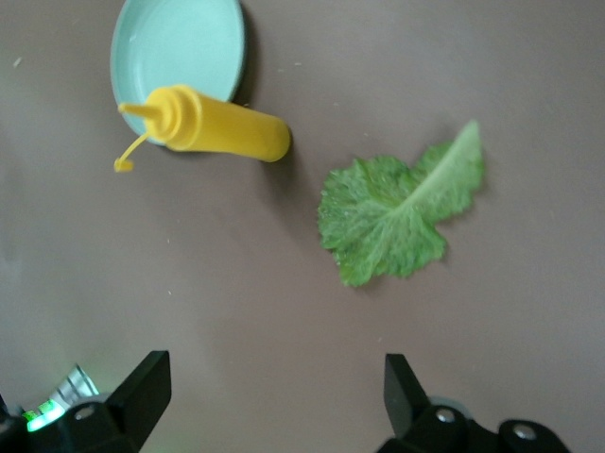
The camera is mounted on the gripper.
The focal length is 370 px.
How far are the gripper fingertips from the mint-green plate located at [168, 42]? Answer: 0.419 meters
Looking at the gripper, is the lettuce leaf off to its left or its right? Answer: right
Tell me the distance from the camera to the lettuce leaf. Answer: 0.323 meters
If the gripper moves 0.059 meters in the direction it points, is it still short of the yellow squeeze bottle, or not? Reply YES or NO. Answer: YES
